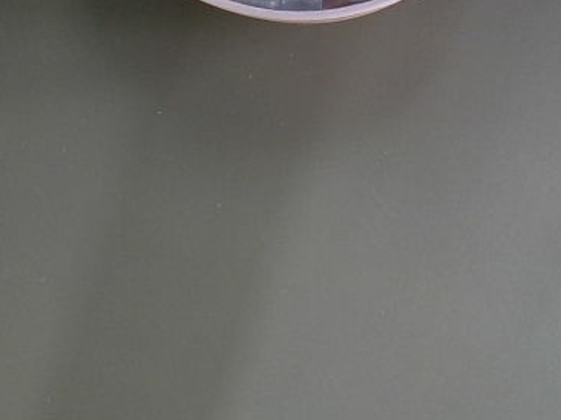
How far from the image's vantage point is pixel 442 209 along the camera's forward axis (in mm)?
376

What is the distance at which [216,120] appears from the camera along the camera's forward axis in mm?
387

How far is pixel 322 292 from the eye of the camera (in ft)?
1.258

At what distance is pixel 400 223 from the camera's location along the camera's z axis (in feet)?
1.241

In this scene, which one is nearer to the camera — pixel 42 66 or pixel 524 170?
pixel 524 170

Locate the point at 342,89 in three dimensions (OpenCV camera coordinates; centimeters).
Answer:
(3.3, -6.5, 37.9)

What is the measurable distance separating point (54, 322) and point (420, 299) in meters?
0.198

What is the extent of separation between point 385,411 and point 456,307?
6.9 cm

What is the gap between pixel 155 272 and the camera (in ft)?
1.287

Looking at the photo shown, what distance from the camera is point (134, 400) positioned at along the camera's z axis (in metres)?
0.395

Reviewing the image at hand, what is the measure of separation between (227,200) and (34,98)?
0.116 meters

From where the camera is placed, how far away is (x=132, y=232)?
0.393 metres

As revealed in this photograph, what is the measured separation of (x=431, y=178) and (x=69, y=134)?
0.195 meters

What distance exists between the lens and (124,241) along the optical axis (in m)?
0.393

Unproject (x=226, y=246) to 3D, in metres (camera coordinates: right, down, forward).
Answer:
(-0.029, 0.019, 0.388)

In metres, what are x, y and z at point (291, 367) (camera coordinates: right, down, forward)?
(0.006, 0.085, 0.386)

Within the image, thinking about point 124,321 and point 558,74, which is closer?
point 558,74

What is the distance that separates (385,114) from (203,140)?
99mm

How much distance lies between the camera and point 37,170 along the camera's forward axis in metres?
0.397

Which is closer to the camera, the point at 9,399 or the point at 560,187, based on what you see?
the point at 560,187

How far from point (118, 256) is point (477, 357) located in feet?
0.661
